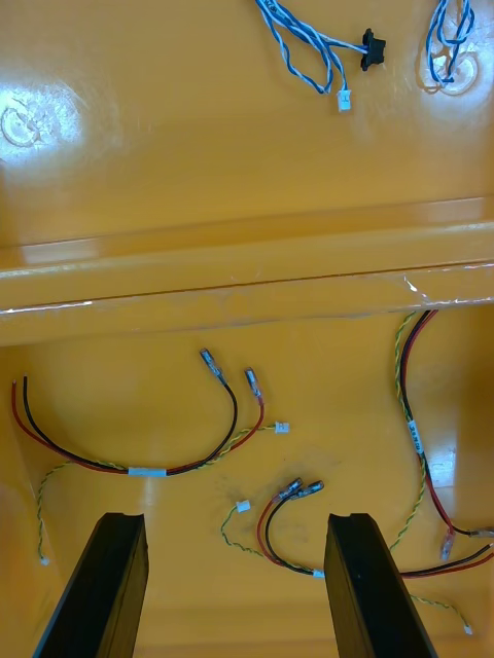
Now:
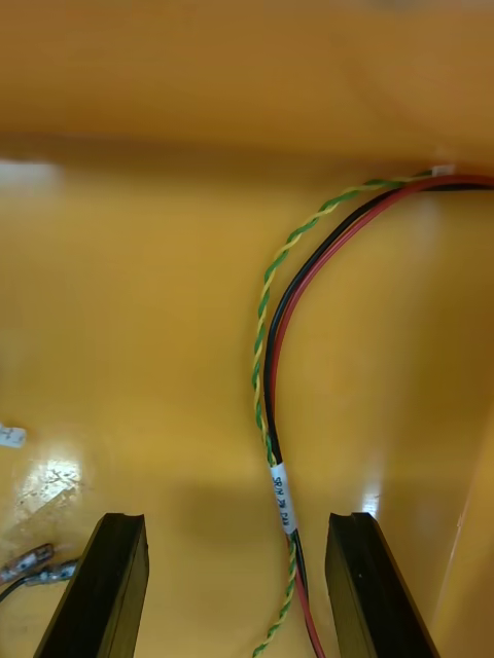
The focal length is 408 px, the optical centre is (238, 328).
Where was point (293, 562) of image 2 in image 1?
[424, 469]
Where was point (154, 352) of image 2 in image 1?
[347, 378]
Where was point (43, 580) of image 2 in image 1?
[300, 495]
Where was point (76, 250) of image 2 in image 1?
[309, 340]
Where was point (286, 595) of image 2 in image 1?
[421, 486]
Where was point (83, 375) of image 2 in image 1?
[314, 394]
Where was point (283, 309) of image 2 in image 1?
[406, 350]
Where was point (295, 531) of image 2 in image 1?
[423, 452]
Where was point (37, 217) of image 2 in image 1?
[291, 329]
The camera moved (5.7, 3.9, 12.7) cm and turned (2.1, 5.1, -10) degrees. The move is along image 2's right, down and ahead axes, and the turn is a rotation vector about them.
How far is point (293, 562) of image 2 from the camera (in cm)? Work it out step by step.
Match in image 1: (424, 469)
Lens distortion: small
Without the rotation = (424, 469) rotated by (-2.1, -5.1, 10) degrees = (357, 508)
Disparity in x = 357 - 293 = 64 px
Pixels from centre = 357 - 238 = 119 px
Depth = (focal length × move right - pixels from centre × move ahead) / disparity = (408 × 5.7 - 119 × 12.7) / 64 = (2325.6 - 1511.3) / 64 = 814.3 / 64 = 12.7 cm
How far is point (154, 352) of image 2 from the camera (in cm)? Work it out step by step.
Match in image 1: (347, 378)
Lens distortion: small
Without the rotation = (347, 378) rotated by (-2.1, -5.1, 10) degrees = (298, 407)
Disparity in x = 298 - 154 = 144 px
Pixels from centre = 298 - 238 = 60 px
Depth = (focal length × move right - pixels from centre × move ahead) / disparity = (408 × 5.7 - 60 × 12.7) / 144 = (2325.6 - 762) / 144 = 1563.6 / 144 = 10.9 cm
